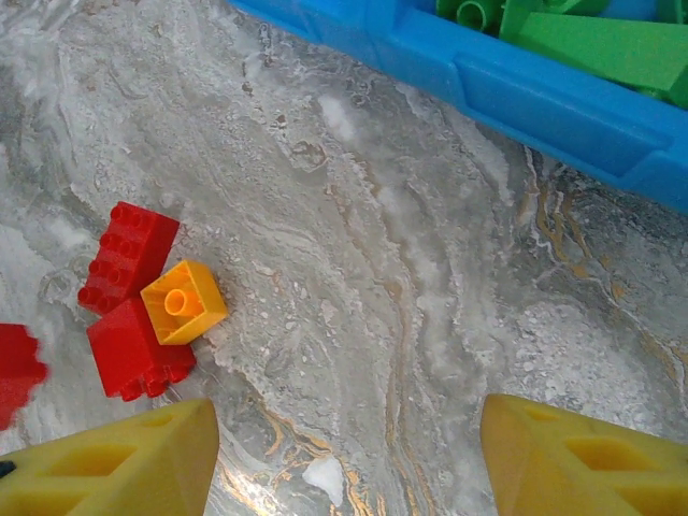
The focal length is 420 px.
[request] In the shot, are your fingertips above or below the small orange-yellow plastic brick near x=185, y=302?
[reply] Below.
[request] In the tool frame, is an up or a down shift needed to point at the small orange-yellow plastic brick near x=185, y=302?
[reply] Down.
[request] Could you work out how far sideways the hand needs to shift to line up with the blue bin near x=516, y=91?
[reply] 5.7 cm to the right.
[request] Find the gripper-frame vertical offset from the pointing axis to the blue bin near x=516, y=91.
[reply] 6.3 cm up.
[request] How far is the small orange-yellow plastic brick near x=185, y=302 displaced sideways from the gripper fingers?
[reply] 8.0 cm to the left.
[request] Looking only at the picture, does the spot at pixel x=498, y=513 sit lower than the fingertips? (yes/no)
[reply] Yes.
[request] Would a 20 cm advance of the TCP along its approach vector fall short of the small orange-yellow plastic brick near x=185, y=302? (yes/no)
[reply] No.
